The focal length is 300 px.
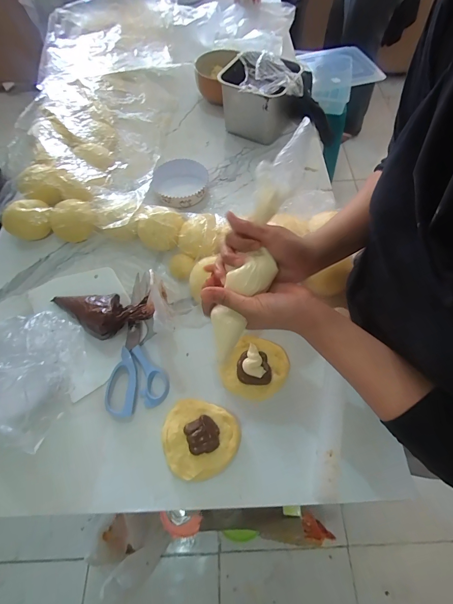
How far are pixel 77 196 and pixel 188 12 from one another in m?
0.63

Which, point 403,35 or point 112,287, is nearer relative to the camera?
point 112,287

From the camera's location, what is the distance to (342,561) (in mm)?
1080

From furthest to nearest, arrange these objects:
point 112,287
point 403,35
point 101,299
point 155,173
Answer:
point 403,35, point 155,173, point 112,287, point 101,299

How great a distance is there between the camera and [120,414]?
38.8 cm

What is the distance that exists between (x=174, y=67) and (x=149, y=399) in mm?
693

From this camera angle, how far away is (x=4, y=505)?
354mm

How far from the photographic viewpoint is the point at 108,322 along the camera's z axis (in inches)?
15.57

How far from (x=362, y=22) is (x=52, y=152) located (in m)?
1.47

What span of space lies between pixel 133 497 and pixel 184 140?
610mm

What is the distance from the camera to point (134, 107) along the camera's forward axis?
59.4cm

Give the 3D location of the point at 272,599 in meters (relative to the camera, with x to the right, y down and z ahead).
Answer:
(0.149, 0.950, 1.030)

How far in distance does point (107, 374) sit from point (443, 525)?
130.2 centimetres

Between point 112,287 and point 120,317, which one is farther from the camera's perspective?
point 112,287

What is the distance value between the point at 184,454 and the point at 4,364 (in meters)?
0.21

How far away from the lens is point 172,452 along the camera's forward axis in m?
0.36

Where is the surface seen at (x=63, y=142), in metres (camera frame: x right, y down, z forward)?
(-0.296, -0.292, 0.535)

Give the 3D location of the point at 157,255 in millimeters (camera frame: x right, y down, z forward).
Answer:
(-112, -78, 490)

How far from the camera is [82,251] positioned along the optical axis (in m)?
0.50

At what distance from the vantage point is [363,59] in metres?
1.18

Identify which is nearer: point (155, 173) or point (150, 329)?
point (150, 329)

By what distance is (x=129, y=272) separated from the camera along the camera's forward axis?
18.66 inches

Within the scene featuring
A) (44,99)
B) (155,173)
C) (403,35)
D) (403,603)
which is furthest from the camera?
(403,35)
